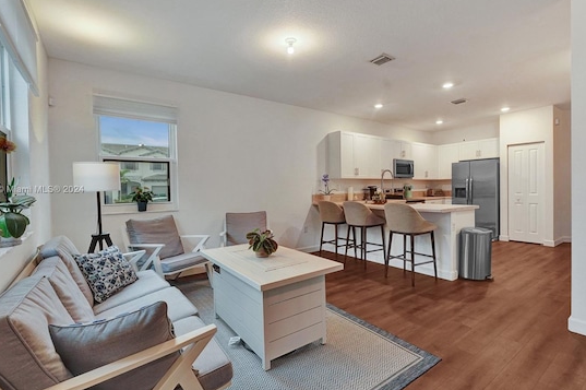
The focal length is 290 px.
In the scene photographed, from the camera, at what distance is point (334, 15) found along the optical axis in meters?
2.30

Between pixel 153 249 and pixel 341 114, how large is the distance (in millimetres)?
3949

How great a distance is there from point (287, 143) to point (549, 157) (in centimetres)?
455

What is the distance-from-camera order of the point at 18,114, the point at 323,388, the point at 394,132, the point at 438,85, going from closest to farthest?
the point at 323,388, the point at 18,114, the point at 438,85, the point at 394,132

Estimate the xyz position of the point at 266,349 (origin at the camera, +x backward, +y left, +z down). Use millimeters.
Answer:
(-1878, 168, 984)

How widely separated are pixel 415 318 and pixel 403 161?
4.14 metres

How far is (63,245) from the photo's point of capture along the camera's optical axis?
209 centimetres

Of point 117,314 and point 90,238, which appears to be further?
point 90,238

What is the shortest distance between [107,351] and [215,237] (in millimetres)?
3061

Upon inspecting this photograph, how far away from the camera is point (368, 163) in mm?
5487

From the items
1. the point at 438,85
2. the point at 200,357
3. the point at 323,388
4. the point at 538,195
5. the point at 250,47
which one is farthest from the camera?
the point at 538,195

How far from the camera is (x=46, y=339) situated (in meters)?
0.98

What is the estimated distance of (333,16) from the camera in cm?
231

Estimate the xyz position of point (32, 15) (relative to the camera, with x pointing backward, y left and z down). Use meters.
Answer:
(-2.20, 1.99, -1.37)

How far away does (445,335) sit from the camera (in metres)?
2.23

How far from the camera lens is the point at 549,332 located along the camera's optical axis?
2246 millimetres

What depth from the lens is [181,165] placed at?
375 centimetres

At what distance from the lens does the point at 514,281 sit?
11.2 feet

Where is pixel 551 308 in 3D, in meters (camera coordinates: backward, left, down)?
(-2.66, -2.36, 1.03)

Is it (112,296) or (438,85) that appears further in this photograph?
(438,85)

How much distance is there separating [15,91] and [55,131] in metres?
1.00

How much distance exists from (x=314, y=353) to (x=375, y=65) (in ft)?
9.62
